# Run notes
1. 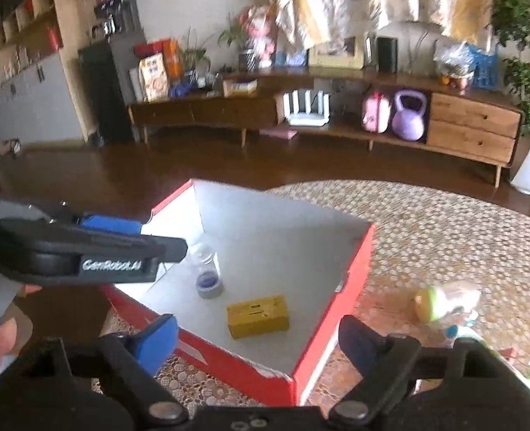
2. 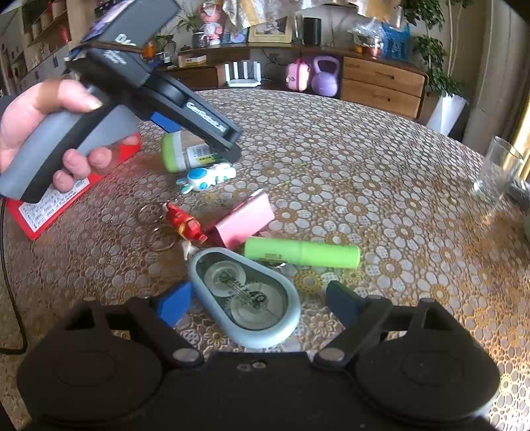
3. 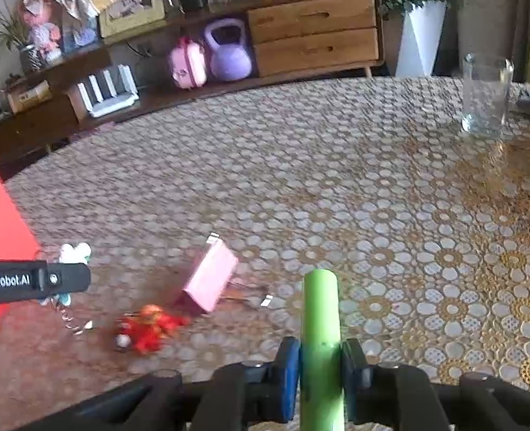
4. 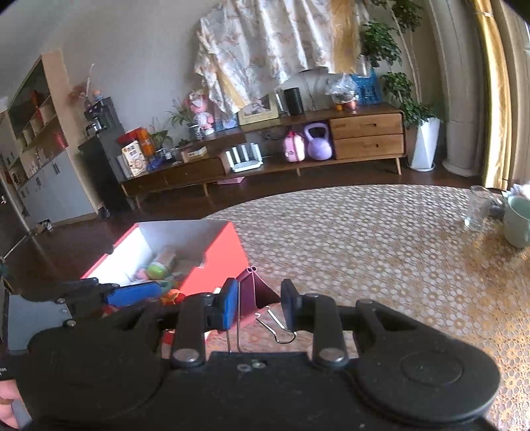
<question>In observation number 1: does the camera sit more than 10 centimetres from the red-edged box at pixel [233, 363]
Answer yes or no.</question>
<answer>Yes.</answer>
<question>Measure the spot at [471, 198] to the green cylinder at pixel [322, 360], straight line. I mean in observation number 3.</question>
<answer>About 24.4 centimetres.</answer>
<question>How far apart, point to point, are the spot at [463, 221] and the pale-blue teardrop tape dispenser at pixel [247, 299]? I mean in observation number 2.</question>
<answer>roughly 23.7 centimetres</answer>
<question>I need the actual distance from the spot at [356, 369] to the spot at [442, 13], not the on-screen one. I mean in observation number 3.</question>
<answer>I get 179.2 centimetres.</answer>
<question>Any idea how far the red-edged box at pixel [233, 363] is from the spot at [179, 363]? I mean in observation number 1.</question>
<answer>~12.6 centimetres</answer>
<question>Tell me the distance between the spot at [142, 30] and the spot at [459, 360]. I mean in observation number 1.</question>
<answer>Straight line: 266.8 centimetres.</answer>
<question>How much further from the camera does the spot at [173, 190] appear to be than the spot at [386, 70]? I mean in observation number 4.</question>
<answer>Around 108.6 centimetres, I think.</answer>
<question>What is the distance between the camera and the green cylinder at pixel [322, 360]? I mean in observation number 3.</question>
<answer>Its depth is about 12.0 centimetres.</answer>
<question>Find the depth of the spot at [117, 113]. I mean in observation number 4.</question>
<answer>About 209.7 centimetres from the camera.</answer>
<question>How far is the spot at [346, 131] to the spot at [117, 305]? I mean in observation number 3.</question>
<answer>About 29.2 centimetres apart.</answer>
